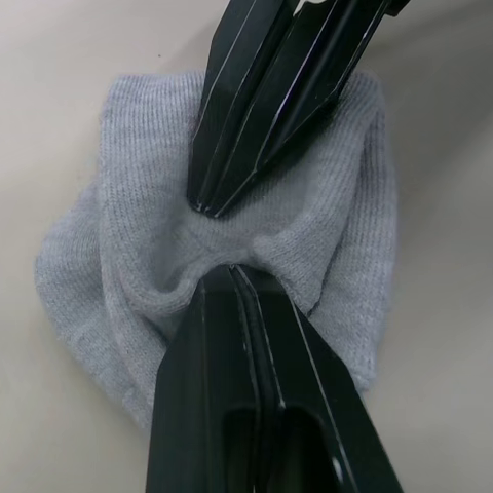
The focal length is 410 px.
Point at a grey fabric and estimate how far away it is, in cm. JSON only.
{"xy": [122, 262], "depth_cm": 9.1}
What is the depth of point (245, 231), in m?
0.10
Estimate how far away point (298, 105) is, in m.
0.10
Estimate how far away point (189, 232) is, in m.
0.10
